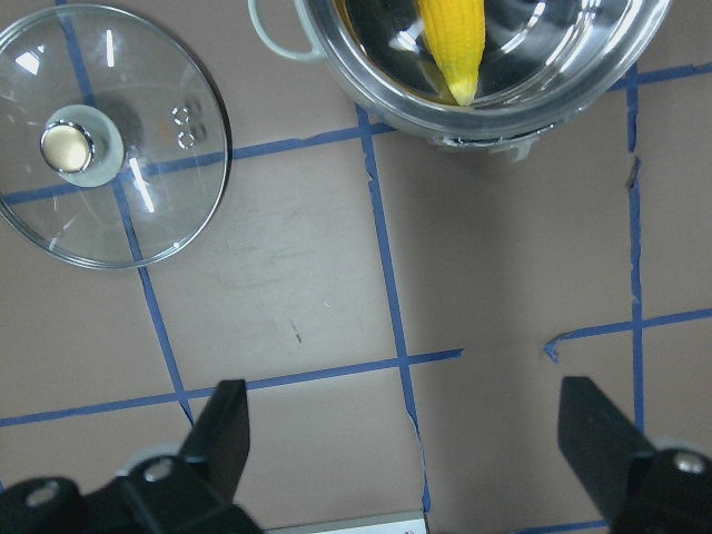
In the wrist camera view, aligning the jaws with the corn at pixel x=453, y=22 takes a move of 45 millimeters right and 163 millimeters up.
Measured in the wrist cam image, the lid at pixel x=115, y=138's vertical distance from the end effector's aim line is 86 millimeters up.
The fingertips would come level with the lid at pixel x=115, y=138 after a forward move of 311 millimeters.
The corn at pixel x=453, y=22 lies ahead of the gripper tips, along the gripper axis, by 249 millimeters.
